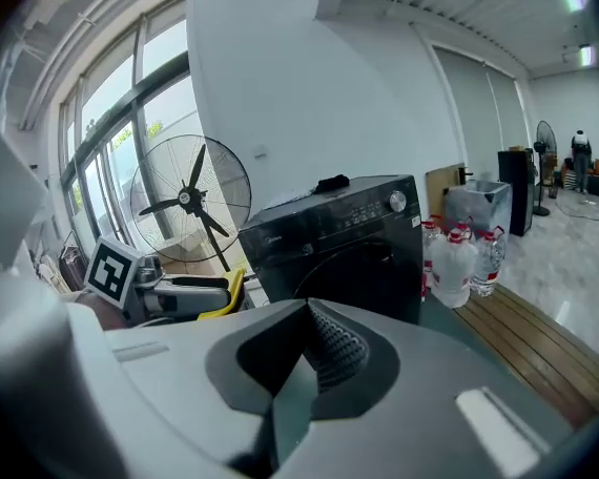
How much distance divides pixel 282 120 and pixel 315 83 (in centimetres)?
40.6

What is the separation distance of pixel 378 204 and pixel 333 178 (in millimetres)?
382

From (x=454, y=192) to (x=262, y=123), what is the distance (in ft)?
5.789

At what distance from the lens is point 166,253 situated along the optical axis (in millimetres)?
1065

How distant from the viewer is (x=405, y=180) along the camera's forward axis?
1.375 ft

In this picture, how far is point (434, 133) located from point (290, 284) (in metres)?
1.775

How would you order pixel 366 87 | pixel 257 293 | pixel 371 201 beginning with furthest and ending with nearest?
pixel 257 293, pixel 366 87, pixel 371 201

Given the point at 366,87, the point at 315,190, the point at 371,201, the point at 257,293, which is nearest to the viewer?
the point at 371,201

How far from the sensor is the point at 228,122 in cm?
96.0

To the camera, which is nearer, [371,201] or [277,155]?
[371,201]

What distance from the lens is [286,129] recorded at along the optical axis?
1005 millimetres

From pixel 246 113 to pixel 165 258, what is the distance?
1308mm

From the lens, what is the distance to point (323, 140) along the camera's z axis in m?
1.039

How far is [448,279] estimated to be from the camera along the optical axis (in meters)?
0.751

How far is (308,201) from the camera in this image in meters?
0.570

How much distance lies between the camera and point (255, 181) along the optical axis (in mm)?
1126

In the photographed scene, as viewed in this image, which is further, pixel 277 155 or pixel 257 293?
pixel 257 293

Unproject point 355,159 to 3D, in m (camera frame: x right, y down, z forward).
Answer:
(0.433, -0.619, 1.092)

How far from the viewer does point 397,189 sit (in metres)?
0.422

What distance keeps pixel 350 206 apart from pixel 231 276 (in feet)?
2.537

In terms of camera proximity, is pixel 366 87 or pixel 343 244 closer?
pixel 343 244

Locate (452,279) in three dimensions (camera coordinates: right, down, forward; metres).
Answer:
(0.926, 0.273, 0.729)

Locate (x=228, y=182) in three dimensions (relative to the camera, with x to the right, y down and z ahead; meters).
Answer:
(-0.467, -0.366, 0.957)
